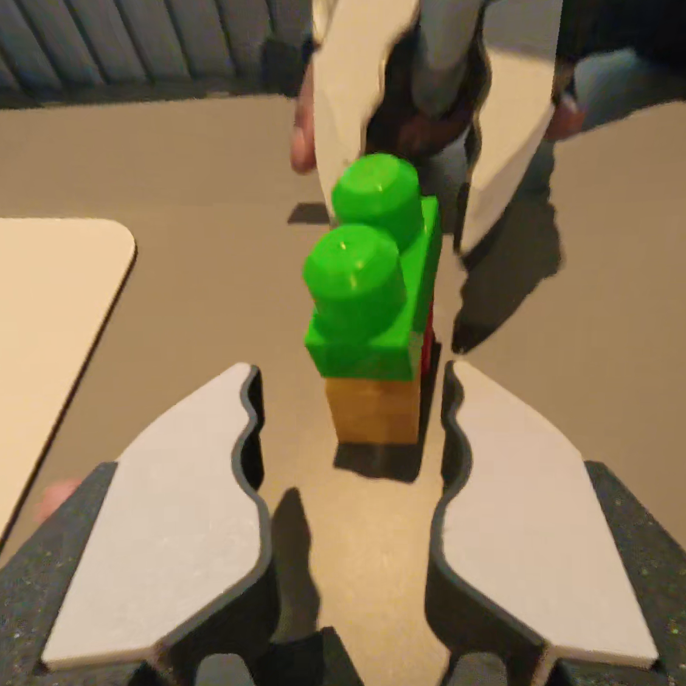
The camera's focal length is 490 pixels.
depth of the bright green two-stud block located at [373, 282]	13.0 cm.
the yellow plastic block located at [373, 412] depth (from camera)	16.9 cm.
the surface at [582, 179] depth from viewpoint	27.2 cm.
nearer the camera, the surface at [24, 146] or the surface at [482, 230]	The surface at [482, 230].
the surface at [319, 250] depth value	13.6 cm.
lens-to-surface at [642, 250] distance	23.7 cm.
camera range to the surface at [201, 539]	7.2 cm.
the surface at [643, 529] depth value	7.3 cm.
